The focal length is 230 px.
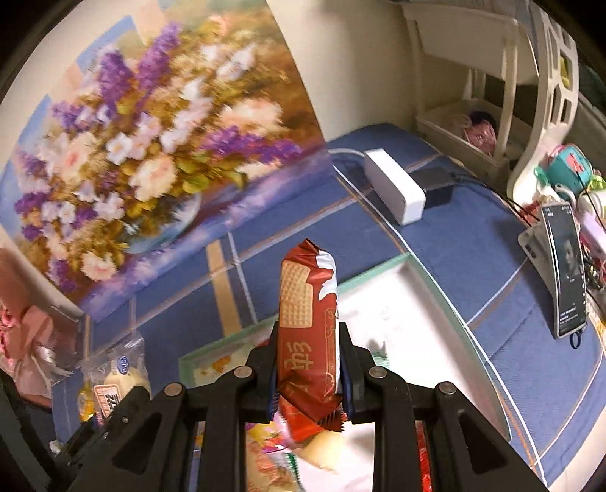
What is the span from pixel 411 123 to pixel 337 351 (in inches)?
21.99

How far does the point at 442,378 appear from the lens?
0.596 ft

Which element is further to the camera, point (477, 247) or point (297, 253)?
point (477, 247)

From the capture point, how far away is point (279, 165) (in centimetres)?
31.6

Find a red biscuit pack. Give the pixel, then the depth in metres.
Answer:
(309, 333), 0.086 metres

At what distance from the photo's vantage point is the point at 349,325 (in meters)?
0.238

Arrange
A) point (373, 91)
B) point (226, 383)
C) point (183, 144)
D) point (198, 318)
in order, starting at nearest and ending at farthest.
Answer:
point (226, 383) < point (183, 144) < point (198, 318) < point (373, 91)

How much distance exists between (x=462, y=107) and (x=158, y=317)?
834 mm

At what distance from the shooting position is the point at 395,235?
27.7 centimetres

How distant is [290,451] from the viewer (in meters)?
0.166

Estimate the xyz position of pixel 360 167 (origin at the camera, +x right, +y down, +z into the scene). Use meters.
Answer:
(0.090, -0.165, 0.355)

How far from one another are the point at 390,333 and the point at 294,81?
1.091 feet

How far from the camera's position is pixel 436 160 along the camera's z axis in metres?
0.325

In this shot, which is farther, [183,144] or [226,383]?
[183,144]

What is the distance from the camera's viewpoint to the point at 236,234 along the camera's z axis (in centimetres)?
35.3

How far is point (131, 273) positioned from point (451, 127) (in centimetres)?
74.9

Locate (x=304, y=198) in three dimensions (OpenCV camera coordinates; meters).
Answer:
(-0.004, -0.106, 0.352)

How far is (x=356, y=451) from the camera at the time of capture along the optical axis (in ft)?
0.553
